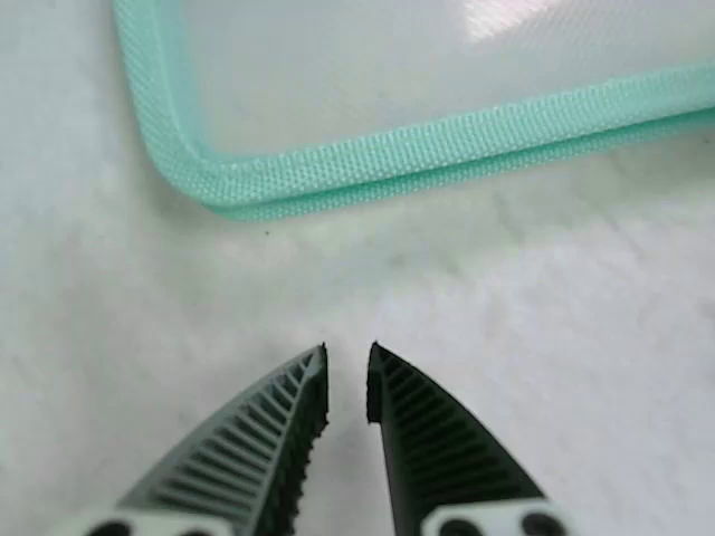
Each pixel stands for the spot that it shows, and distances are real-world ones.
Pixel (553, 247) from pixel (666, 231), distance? Around 3.9 cm, point to point.
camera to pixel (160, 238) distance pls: The camera is 18.0 cm from pixel (160, 238).
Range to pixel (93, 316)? Maybe 18.0 cm.
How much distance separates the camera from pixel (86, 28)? Roughly 19.6 cm from the viewpoint.
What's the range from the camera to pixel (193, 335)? Pixel (193, 335) sits about 17.5 cm away.
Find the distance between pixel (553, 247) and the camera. Close to 17.7 cm.
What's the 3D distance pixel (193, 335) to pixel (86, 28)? roughly 12.8 cm
